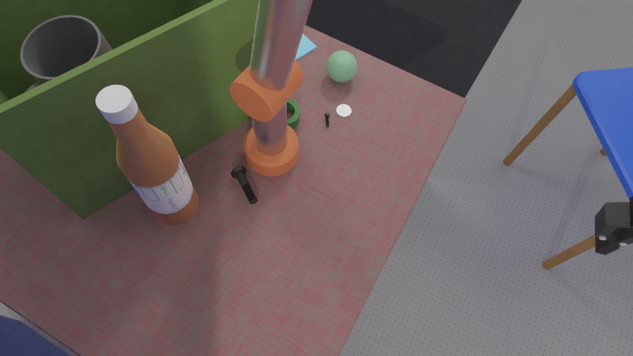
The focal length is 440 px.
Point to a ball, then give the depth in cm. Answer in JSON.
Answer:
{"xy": [341, 66], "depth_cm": 65.2}

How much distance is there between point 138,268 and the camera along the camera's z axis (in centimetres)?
54.2

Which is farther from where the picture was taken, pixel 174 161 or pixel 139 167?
pixel 174 161

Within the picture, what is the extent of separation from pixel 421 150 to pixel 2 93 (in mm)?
573

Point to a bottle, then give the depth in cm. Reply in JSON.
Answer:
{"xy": [148, 158], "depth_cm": 43.3}

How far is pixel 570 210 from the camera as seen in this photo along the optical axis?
1.494m

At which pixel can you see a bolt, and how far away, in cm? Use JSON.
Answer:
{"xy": [244, 183], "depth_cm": 58.6}

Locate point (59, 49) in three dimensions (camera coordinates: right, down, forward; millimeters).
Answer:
(-310, -155, 525)

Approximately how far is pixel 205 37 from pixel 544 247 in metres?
1.344

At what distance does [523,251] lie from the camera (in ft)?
4.645

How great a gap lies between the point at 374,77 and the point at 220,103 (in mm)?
261

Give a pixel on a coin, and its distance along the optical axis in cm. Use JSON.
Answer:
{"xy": [343, 110], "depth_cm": 66.4}

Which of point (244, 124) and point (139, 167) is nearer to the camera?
point (139, 167)

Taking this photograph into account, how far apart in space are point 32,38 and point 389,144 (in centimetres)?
46.6

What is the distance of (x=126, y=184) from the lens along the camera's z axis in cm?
57.0

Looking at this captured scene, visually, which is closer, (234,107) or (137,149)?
(137,149)

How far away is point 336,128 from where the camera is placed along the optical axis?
0.651m

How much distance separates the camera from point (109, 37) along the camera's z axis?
0.619m

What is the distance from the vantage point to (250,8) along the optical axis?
48.3cm

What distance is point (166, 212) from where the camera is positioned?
0.529 metres

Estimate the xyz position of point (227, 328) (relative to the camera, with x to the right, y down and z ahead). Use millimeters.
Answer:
(-106, 179, 515)
